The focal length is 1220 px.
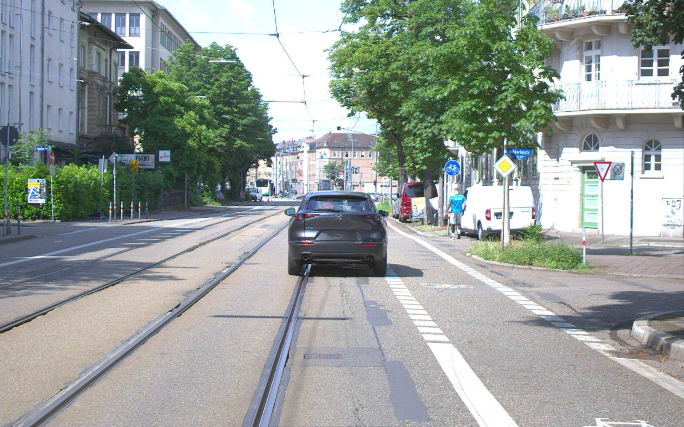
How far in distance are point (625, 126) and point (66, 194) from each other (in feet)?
76.7

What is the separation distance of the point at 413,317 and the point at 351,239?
6131 millimetres

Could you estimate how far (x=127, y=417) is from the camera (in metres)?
8.21

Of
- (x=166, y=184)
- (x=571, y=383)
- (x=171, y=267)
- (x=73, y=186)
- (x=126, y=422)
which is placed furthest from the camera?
(x=166, y=184)

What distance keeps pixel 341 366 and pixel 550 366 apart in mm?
2063

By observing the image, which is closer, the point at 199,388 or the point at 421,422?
the point at 421,422

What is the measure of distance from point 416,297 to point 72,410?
10015 mm

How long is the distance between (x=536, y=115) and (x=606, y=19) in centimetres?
1377

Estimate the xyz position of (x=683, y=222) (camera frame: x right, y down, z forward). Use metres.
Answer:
(11.97, 0.45, 42.46)

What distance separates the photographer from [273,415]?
28.3ft

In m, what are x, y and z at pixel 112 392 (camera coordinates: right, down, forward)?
(-1.74, 1.39, 9.34)

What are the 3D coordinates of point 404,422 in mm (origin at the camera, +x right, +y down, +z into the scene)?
(430, 1414, 8135)

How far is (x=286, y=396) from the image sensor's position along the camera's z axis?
9111mm

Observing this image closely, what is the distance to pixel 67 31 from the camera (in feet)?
250

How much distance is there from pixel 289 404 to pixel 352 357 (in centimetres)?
278

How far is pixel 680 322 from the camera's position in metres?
14.7

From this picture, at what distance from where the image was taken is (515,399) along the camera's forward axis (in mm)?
9232

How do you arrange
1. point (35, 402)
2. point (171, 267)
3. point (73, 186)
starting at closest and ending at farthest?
point (35, 402)
point (171, 267)
point (73, 186)

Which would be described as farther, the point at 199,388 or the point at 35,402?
the point at 199,388

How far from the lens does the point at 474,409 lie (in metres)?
8.75

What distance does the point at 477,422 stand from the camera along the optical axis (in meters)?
8.28

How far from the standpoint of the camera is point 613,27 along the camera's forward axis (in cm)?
4367

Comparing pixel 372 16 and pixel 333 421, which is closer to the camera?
pixel 333 421
